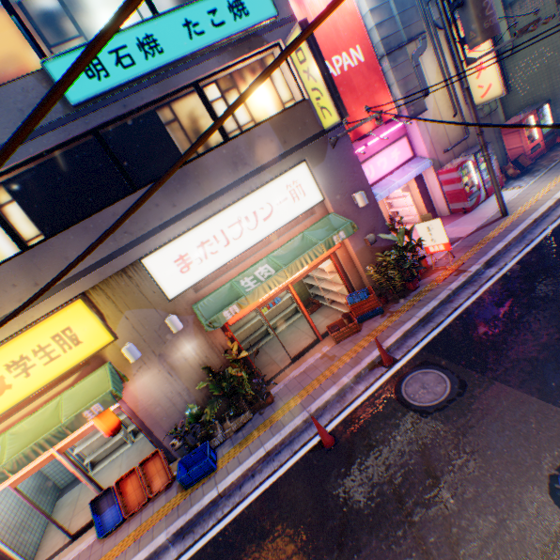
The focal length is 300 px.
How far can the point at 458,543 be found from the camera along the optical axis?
443cm

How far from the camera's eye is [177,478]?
24.8ft

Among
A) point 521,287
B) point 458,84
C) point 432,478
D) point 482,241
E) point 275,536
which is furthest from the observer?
point 458,84

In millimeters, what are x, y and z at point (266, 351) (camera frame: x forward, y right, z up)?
(11518, -527, -2737)

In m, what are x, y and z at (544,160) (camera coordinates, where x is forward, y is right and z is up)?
(13.56, 11.89, 5.40)

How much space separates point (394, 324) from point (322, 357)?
2.37 metres

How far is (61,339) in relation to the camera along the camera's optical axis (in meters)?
7.23

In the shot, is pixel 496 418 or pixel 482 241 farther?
pixel 482 241

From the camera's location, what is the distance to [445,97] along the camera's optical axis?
501 inches

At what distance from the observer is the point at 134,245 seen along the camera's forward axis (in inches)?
293

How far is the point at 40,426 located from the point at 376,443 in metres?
7.61

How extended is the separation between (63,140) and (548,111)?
62.9 ft

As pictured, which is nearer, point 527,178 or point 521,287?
point 521,287

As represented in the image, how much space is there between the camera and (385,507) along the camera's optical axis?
5282mm

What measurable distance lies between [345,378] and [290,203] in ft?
17.0

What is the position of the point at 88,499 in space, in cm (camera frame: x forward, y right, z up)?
(933, -590, -676)

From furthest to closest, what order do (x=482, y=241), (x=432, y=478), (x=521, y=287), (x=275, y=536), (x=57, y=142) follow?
(x=482, y=241) > (x=521, y=287) > (x=57, y=142) > (x=275, y=536) > (x=432, y=478)

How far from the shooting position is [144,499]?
7977mm

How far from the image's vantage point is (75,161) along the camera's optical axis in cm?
731

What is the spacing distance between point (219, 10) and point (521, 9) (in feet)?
45.5

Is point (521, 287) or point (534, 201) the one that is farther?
point (534, 201)

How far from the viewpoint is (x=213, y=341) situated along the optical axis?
28.8ft

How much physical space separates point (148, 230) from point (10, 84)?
394 centimetres
